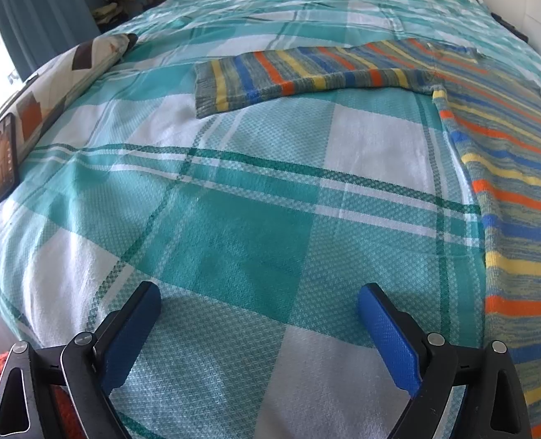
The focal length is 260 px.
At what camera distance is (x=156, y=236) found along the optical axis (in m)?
0.134

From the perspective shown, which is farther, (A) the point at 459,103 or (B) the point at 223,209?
(A) the point at 459,103

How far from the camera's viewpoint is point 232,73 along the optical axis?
0.230m

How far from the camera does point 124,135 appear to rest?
207 mm

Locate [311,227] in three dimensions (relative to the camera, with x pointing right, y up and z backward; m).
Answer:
(0.021, -0.004, -0.134)

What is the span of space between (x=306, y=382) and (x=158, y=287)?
81 mm

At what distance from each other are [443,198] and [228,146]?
150mm

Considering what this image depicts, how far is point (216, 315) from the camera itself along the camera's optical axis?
0.346 ft

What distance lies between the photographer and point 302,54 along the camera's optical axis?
0.249 meters

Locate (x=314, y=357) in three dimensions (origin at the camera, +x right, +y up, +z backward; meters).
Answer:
(0.019, -0.057, -0.094)

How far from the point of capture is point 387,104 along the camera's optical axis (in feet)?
0.620

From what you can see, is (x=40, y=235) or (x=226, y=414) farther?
(x=40, y=235)

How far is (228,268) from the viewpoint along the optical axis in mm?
120

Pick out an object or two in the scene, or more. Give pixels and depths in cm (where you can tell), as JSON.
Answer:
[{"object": "striped knit sweater", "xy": [530, 187]}, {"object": "patterned pillow", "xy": [67, 76], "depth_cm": 28.3}, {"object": "phone", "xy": [1, 158]}]

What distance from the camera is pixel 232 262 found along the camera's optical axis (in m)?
0.122

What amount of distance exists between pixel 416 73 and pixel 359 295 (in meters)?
0.230

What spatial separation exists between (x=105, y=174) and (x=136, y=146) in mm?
37

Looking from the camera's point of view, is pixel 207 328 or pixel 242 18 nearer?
pixel 207 328
